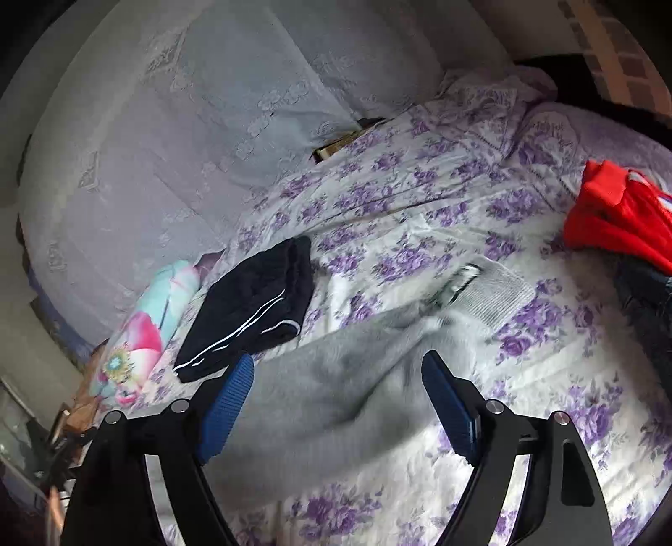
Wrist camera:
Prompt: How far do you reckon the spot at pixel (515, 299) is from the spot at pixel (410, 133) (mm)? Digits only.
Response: 393

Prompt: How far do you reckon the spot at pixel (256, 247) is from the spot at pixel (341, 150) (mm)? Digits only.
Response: 260

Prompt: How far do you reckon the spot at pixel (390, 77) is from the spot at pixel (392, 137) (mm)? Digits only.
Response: 148

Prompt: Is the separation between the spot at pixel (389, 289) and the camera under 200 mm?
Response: nope

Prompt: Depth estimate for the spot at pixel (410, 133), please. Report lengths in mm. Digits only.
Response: 411

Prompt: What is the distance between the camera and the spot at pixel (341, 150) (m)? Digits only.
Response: 0.457

